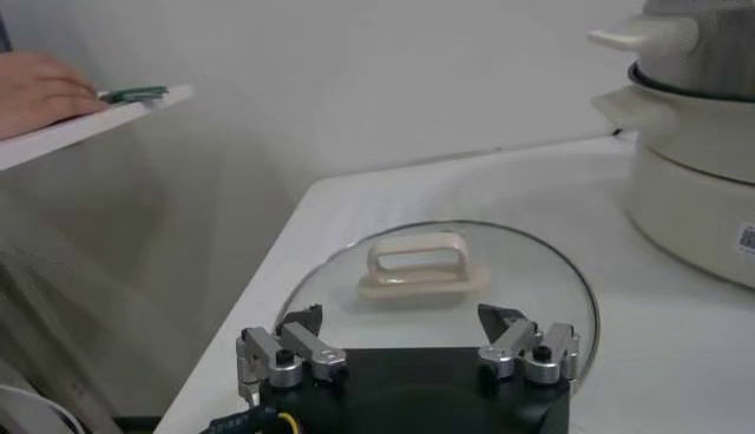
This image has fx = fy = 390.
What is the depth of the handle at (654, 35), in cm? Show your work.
True size ≈ 7.8 cm
Edge pixels: (589, 35), (698, 35)
Apparent size = 698 - 589 = 109 px
Distance from the camera = focal length · true size / apparent size = 390 · 7.8 / 109 = 27.9 cm
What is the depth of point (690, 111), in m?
0.277
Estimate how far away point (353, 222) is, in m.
0.529
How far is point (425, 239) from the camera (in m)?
0.327
